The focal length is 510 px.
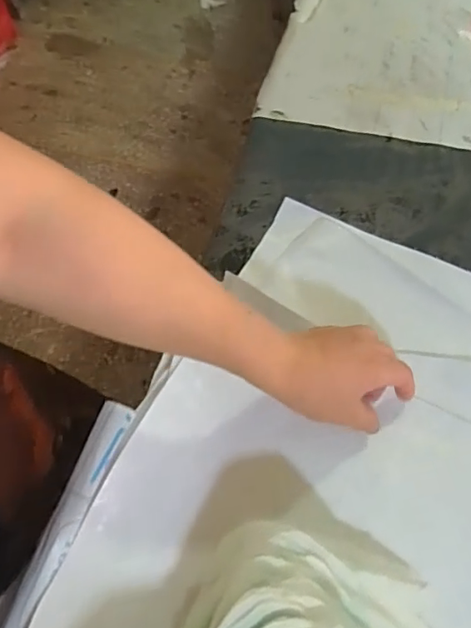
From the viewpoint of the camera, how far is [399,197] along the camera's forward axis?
556mm

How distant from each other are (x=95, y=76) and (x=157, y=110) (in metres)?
0.302

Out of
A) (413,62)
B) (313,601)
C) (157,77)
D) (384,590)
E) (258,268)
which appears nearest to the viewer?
(313,601)

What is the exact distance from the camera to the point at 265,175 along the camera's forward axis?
0.597 metres

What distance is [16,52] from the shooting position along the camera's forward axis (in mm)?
1839

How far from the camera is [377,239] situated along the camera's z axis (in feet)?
1.751

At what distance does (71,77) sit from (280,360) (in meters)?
1.758

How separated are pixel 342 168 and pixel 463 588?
421 mm

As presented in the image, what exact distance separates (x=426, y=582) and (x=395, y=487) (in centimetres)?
6.9

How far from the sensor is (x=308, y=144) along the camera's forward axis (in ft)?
1.979

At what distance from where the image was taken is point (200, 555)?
1.509 feet

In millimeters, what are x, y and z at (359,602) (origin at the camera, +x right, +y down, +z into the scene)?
(94, 202, 402)

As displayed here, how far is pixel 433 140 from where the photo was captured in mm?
576

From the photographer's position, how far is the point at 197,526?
0.469 meters

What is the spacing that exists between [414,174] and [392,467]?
1.058 ft

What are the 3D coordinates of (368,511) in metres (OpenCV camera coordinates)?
(0.116, 0.162, 0.458)

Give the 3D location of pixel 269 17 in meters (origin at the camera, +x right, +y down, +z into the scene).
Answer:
(0.113, -1.037, 1.618)

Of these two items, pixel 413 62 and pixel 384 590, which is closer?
pixel 384 590

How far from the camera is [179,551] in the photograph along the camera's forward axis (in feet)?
1.496

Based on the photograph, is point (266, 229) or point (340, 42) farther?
point (340, 42)

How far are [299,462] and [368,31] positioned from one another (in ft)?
1.916

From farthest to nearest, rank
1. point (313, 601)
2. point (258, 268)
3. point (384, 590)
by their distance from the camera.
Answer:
point (258, 268) → point (384, 590) → point (313, 601)

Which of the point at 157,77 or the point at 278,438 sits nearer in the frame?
the point at 278,438
